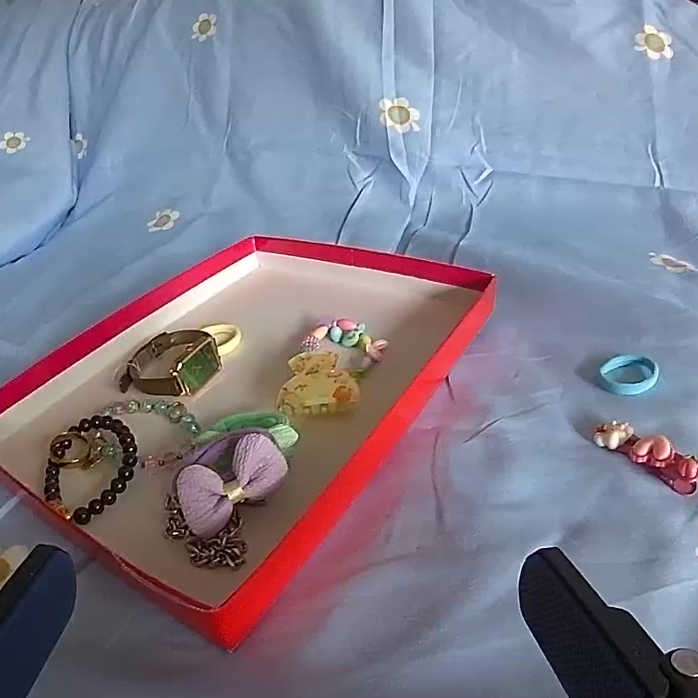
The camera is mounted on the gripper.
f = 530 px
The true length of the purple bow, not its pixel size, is 5 cm.
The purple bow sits 21 cm from the camera.
